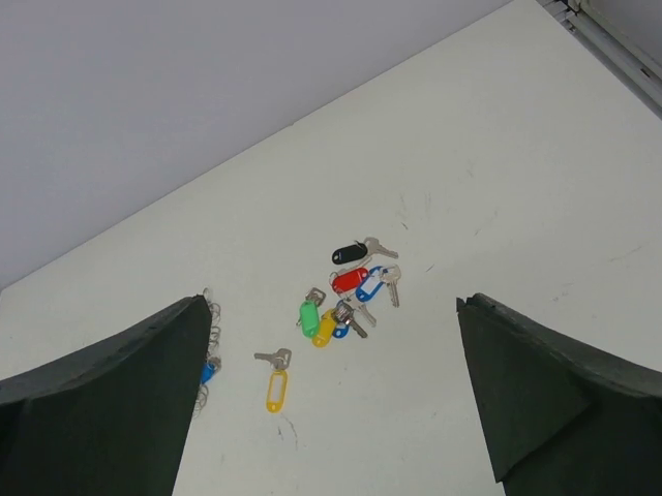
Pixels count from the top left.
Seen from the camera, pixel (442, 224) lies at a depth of 51.6cm.
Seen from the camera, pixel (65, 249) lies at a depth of 85.9cm.
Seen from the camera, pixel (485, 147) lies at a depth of 53.8cm.
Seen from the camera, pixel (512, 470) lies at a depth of 10.6cm.
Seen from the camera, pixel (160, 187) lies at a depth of 78.7cm.
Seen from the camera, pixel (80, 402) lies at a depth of 7.7cm.
